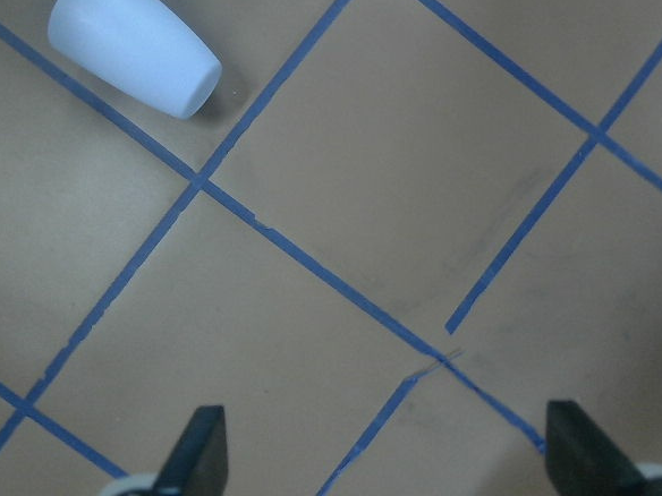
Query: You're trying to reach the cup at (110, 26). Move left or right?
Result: Left!
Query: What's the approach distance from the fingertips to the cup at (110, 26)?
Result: Roughly 8.9 inches.
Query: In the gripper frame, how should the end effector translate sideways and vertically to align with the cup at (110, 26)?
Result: Left: 7.0 inches / up: 7.0 inches.
